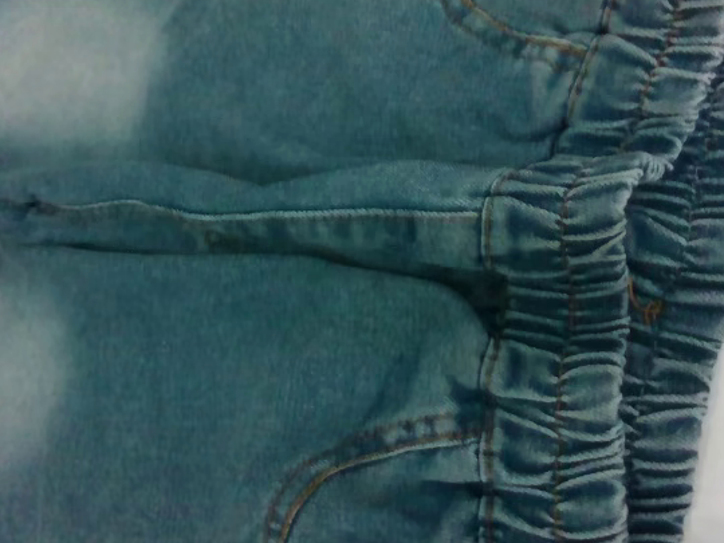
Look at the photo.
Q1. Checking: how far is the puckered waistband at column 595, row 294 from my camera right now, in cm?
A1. 23.9 cm

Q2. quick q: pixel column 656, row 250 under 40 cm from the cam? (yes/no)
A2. Yes

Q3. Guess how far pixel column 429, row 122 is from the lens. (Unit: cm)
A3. 29.9 cm

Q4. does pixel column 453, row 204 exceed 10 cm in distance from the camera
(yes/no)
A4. Yes

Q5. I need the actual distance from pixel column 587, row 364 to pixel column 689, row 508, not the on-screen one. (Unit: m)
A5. 0.048 m

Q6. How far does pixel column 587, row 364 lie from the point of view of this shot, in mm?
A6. 230 mm

